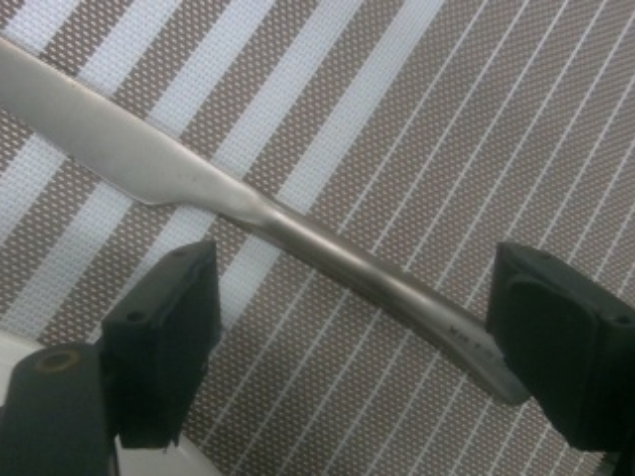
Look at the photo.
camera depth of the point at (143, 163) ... 5.3 in
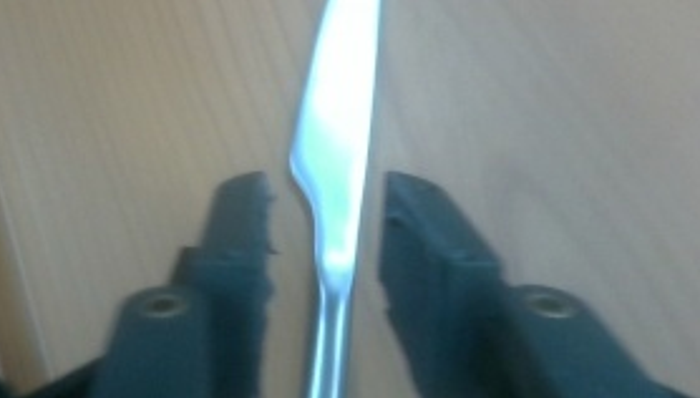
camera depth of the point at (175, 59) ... 6.3 in
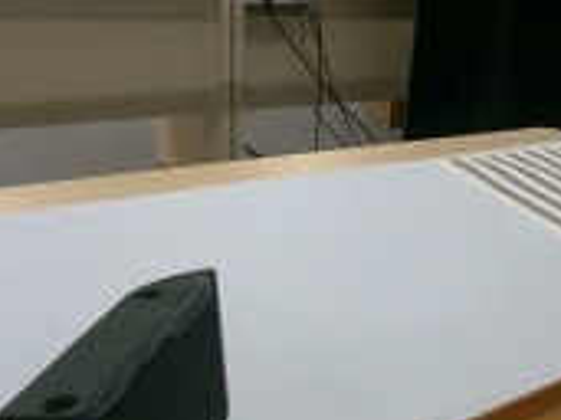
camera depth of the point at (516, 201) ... 21.5 in
